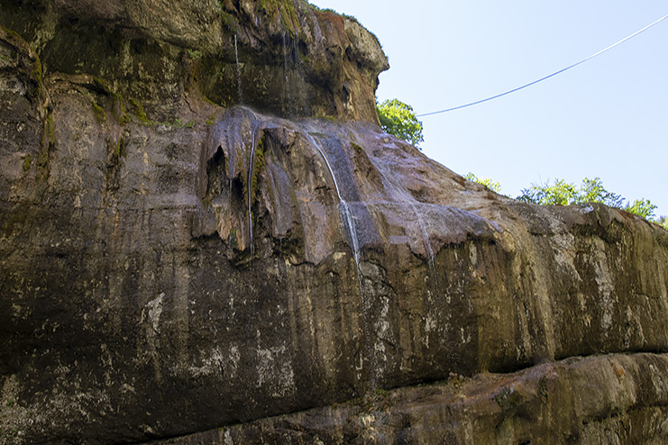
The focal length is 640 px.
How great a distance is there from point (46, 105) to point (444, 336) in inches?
259

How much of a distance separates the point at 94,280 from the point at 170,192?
168 centimetres

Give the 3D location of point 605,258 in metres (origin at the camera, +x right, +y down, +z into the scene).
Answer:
(4.51, 0.55, 11.10)

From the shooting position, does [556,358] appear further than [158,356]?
Yes

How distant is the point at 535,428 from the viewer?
9.34 m

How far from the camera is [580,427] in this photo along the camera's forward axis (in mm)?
9792

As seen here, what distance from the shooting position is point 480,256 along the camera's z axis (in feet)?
31.7

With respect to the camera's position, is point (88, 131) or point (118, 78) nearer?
point (88, 131)

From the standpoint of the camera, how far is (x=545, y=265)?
10.4 metres

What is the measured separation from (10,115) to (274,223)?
3945 millimetres

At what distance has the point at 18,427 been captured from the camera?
7.91 metres

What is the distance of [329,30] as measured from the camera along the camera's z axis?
15.3m

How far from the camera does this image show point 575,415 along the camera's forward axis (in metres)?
9.77

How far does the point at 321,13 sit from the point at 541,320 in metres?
9.26

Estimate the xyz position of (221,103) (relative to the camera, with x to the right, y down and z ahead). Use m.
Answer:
(-2.45, -2.60, 13.48)

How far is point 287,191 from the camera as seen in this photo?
31.0ft

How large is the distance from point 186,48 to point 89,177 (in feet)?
13.5

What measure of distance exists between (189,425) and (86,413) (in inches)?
51.8

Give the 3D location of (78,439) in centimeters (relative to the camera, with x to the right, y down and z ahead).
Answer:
(-322, 270, 812)

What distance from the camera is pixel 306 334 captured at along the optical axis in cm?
869
